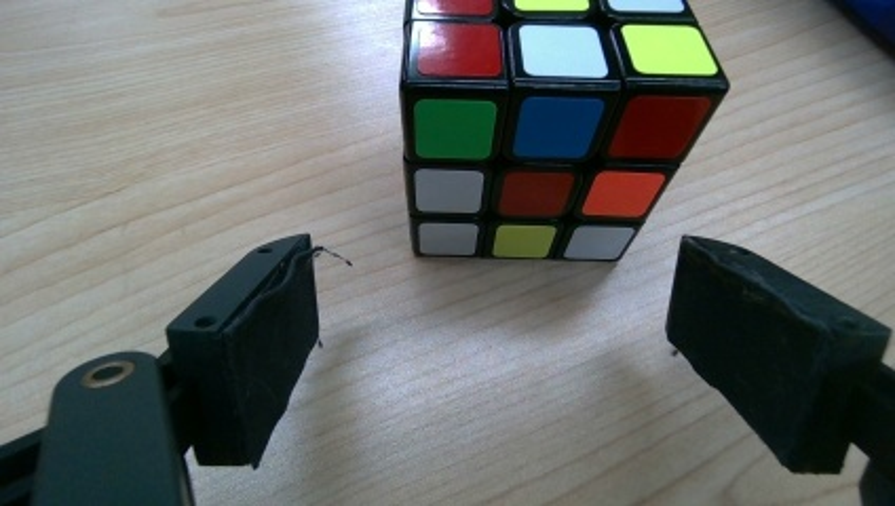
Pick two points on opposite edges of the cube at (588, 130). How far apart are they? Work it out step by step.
Real size ~ 5.0 cm
Endpoints: (404, 130), (699, 130)
Size in pixels = 699 - 404 = 295 px
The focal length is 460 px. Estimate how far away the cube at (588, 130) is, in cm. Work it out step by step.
Depth = focal length * real size / size in pixels = 460 * 5.0 / 295 = 7.8 cm
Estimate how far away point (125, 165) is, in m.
0.142
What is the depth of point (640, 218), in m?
0.095
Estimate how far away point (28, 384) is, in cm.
10.6
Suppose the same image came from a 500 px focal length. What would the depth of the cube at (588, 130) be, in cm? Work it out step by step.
Depth = focal length * real size / size in pixels = 500 * 5.0 / 295 = 8.5 cm
